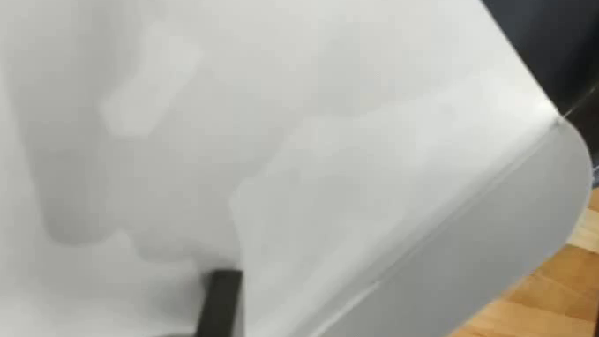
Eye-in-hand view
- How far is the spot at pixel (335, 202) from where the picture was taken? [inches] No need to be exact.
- 6 in
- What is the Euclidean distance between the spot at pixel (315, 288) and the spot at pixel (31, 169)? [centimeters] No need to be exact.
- 8 cm
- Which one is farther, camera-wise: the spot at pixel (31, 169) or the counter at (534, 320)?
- The counter at (534, 320)
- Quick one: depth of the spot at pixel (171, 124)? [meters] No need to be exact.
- 0.13 m
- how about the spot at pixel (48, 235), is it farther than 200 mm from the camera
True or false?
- False
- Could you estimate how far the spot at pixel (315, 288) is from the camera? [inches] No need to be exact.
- 7 in
